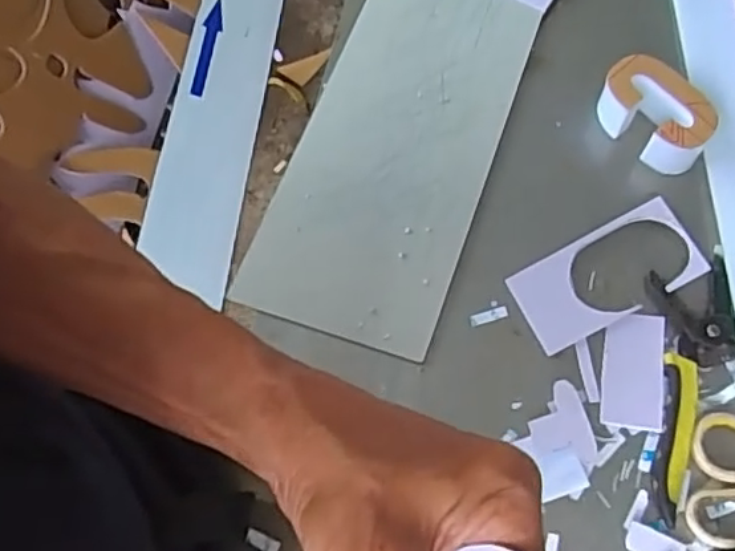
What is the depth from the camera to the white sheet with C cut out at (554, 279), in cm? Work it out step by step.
Edges: (526, 321), (688, 233)
Physical size across the view ~ 12.6 cm
Size in pixels = sqrt((688 - 526)**2 + (321 - 233)**2) = 184 px
Focal length ~ 760 px
Distance from the camera = focal length * physical size / size in pixels = 760 * 12.6 / 184 = 52.0 cm
